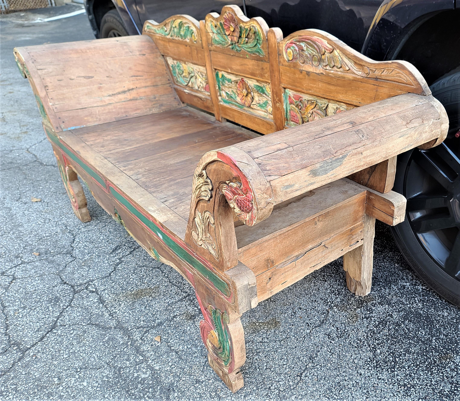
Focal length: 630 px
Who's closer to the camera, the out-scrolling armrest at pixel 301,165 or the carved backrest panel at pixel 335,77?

The out-scrolling armrest is nearer.

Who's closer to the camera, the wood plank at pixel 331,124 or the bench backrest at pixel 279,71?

The wood plank is nearer.

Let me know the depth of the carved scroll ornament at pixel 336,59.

I'd estimate 2.36 m.

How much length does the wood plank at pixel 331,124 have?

It comes to about 0.60 m.

